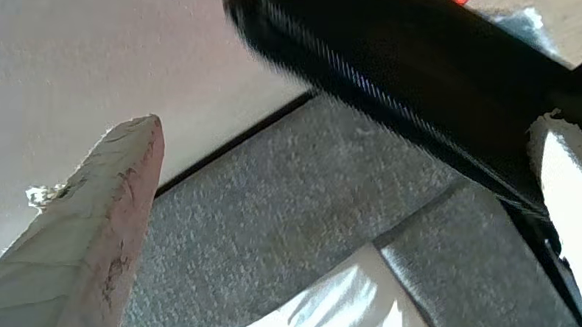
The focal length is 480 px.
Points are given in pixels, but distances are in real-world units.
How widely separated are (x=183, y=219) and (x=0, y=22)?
0.649 metres

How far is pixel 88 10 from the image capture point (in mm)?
213

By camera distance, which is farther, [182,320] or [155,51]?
[182,320]

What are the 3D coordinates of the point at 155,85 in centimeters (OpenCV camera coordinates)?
(-9.8, -5.7, 35.0)

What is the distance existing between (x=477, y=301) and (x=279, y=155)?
0.415 m

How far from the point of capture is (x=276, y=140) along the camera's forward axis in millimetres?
792

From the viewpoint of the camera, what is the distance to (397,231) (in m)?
0.803

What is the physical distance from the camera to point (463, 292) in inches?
31.19

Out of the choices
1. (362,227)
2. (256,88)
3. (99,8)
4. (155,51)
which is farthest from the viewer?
(362,227)

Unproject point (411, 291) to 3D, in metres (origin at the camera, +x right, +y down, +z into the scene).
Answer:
(0.206, 0.219, 0.803)

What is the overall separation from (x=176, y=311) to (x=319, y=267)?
10.16 inches

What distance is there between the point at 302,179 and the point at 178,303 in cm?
30.2

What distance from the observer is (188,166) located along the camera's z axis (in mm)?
820

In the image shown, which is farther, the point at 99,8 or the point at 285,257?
the point at 285,257

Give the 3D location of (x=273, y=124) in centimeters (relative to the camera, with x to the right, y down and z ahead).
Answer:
(-2.8, -6.4, 79.3)

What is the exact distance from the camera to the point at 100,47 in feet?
0.821

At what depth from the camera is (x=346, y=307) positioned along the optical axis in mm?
820

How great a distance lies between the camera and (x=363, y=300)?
81.5 cm

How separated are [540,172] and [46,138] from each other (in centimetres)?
31.0

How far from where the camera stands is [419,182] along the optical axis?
767 millimetres

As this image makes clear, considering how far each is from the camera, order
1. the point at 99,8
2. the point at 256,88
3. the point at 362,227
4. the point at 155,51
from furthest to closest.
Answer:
the point at 362,227 → the point at 256,88 → the point at 155,51 → the point at 99,8

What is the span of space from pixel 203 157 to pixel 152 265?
20.4 centimetres
